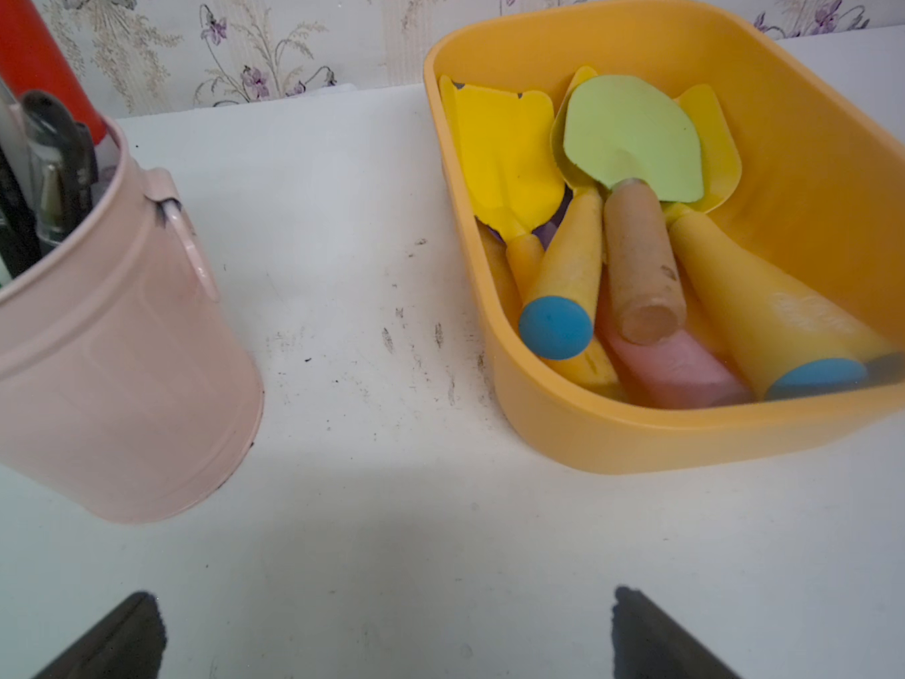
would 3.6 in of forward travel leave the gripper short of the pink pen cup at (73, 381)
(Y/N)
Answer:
N
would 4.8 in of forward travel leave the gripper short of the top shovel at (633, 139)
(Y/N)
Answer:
Y
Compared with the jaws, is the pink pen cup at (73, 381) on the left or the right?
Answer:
Left
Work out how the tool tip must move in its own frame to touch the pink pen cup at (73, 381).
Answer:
Left: 3.5 in / up: 1.1 in / forward: 1.8 in
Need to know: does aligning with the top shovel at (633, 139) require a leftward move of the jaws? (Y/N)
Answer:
N
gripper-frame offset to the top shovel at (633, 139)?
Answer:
Right: 4.9 in / up: 3.1 in / forward: 7.6 in
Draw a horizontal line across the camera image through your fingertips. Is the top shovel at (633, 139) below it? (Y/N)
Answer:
N
